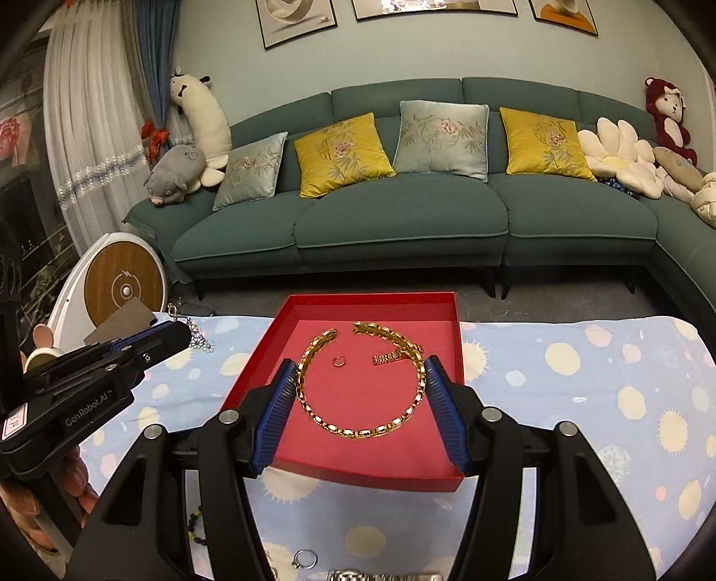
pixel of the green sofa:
[403, 215]
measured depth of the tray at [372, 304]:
15 inches
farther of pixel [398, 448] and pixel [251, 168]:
pixel [251, 168]
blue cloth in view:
Y
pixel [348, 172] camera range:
43 inches
